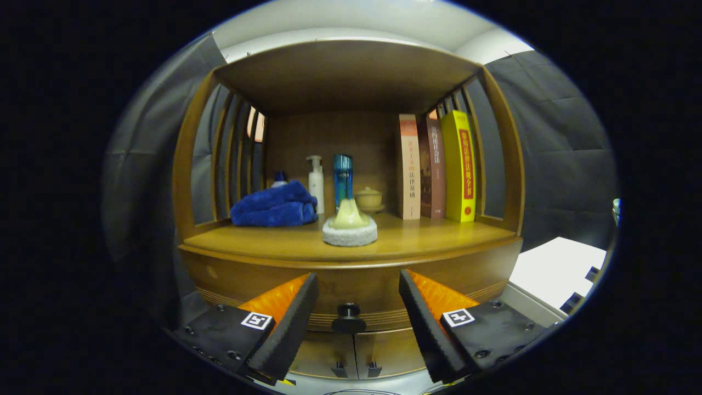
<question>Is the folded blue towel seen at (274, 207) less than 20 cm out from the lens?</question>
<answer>No</answer>
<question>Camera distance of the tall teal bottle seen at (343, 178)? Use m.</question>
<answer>Estimated at 0.495 m.</answer>
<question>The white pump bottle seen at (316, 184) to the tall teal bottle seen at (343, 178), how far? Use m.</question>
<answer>About 0.083 m apart.</answer>
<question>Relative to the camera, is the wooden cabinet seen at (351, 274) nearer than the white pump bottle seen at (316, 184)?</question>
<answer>Yes</answer>
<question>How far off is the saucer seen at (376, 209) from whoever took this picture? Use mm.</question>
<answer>489 mm.</answer>
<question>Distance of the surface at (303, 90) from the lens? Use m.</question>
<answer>0.369 m from the camera.</answer>
